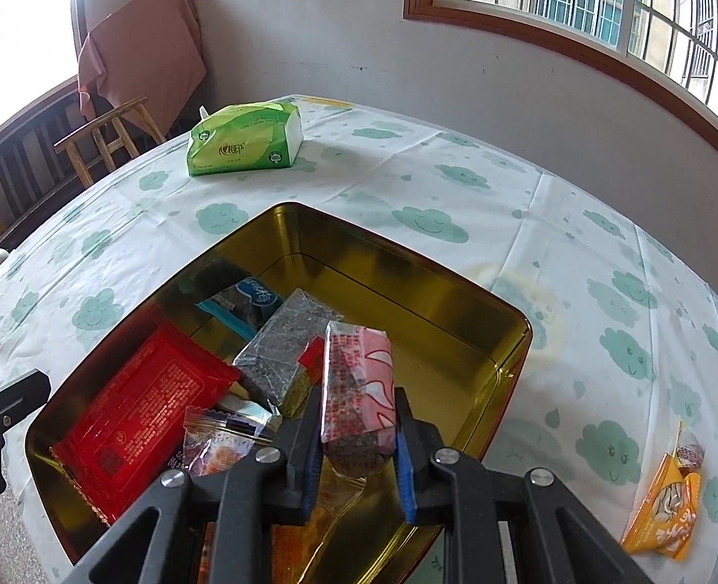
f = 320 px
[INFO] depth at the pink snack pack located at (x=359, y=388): 0.10 m
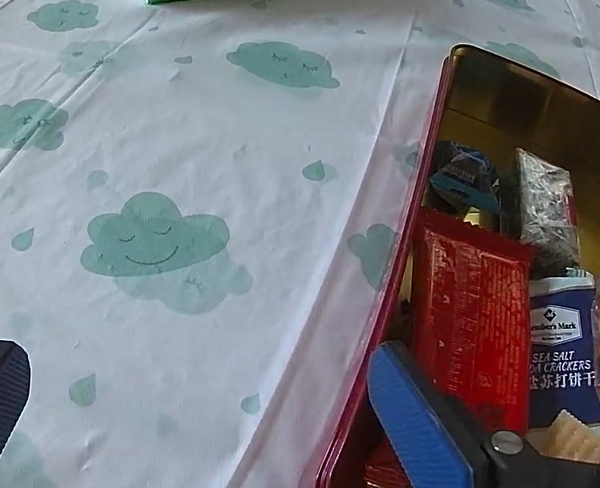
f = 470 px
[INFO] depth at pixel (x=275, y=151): 0.24 m
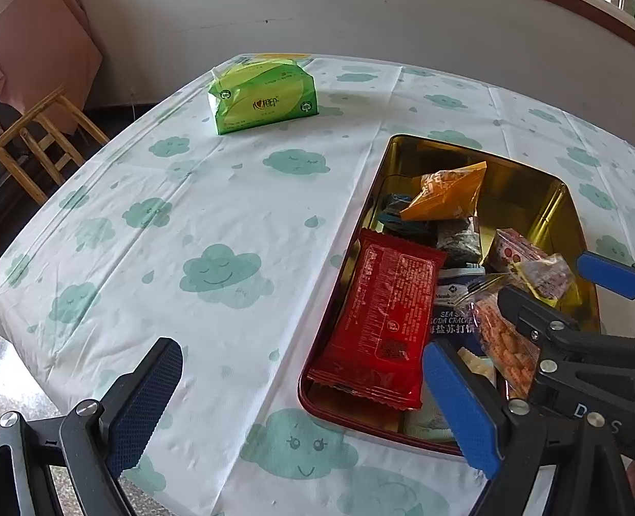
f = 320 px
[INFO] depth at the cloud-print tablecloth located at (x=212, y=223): 0.27 m
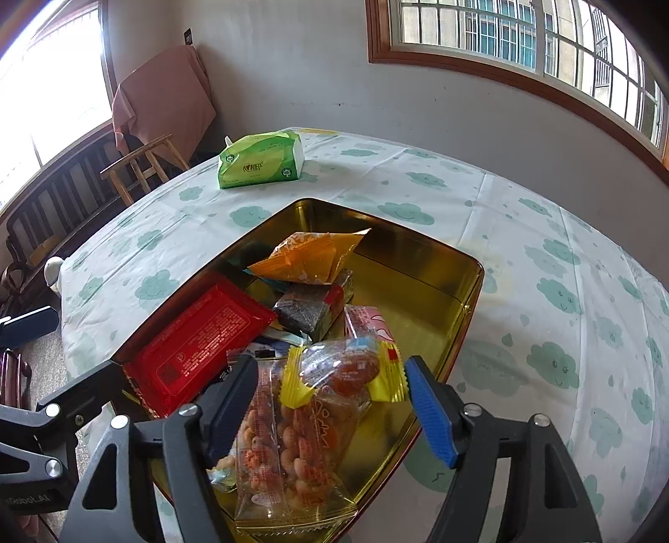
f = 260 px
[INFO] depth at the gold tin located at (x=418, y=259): 0.20 m
